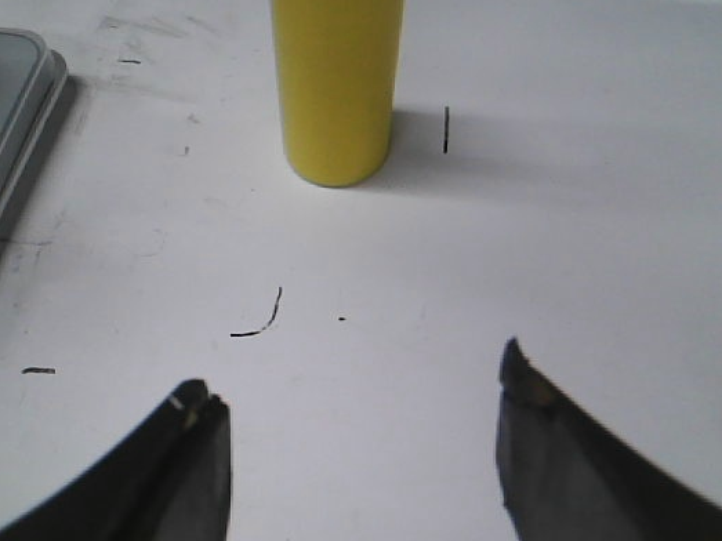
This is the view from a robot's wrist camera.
* **lens-to-spot at pixel (8, 244) distance:** 0.36 meters
* **z offset the spot at pixel (199, 504) from the spot at pixel (597, 532):** 0.02 meters
* **estimated depth of the spot at pixel (28, 18):** 0.45 meters
* **the spot at pixel (601, 494) distance from lens:** 0.08 meters
* **the spot at pixel (554, 410) camera depth:** 0.10 meters
